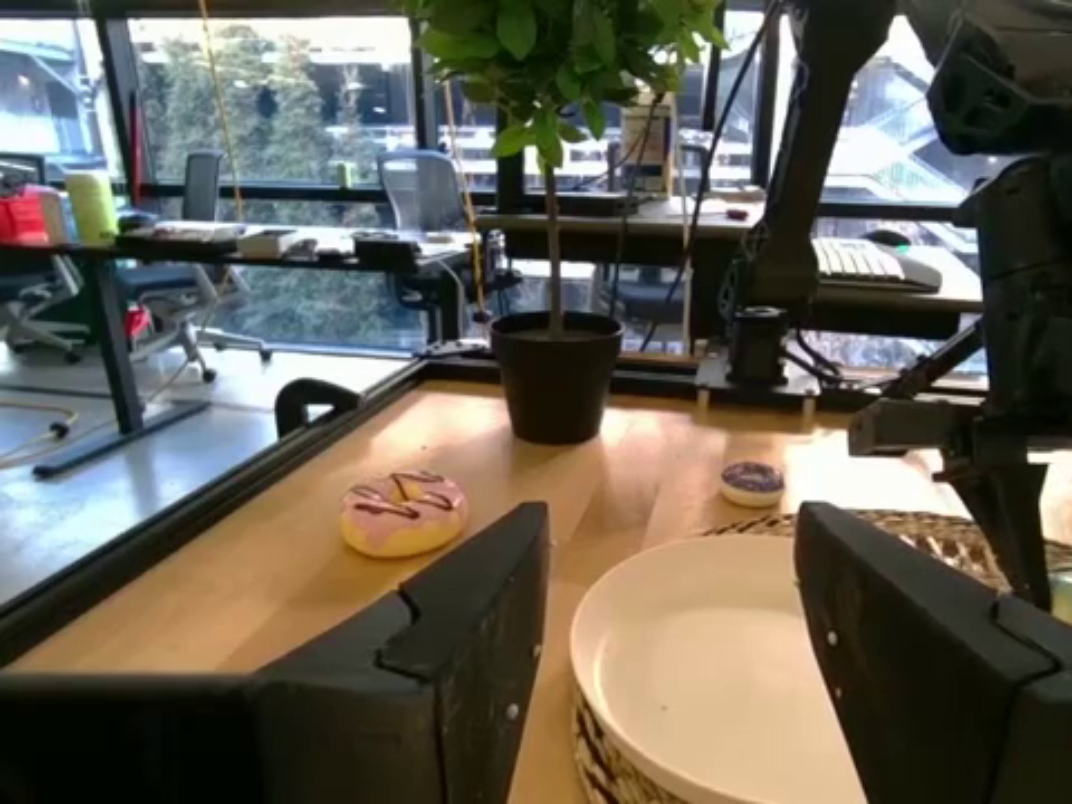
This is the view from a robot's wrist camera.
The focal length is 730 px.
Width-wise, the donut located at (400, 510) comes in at 74 mm.
